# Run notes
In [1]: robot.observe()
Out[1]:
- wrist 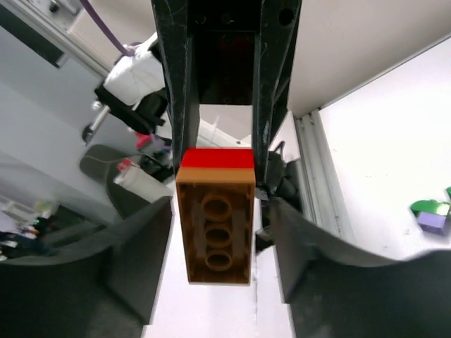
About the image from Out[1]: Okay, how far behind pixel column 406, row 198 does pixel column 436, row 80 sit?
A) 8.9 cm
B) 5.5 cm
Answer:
A
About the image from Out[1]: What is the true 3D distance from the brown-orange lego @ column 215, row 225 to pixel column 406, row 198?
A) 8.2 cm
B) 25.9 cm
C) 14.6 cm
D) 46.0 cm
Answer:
D
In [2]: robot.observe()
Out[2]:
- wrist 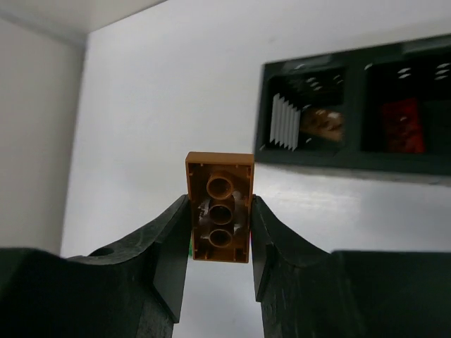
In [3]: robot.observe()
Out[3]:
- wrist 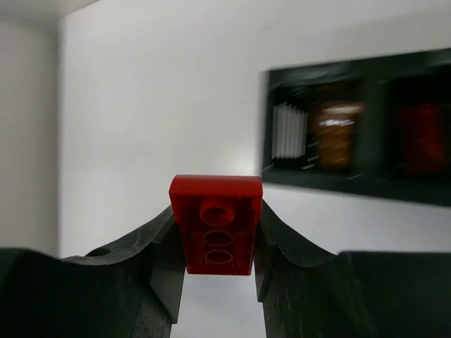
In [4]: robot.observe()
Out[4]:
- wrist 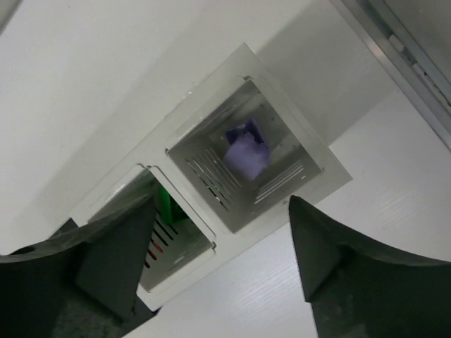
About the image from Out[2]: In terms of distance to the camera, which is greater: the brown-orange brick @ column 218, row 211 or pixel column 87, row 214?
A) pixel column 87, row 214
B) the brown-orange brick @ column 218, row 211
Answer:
A
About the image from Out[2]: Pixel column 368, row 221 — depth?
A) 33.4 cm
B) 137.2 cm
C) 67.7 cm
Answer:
A
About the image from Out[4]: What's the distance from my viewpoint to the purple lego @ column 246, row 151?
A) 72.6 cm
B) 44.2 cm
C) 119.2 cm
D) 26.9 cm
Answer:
D
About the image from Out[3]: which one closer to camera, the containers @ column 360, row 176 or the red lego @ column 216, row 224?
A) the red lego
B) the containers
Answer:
A
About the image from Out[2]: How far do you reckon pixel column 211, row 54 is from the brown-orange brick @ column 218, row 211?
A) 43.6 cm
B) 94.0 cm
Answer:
A
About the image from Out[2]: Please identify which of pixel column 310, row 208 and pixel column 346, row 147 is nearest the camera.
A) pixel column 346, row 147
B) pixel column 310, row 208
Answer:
A
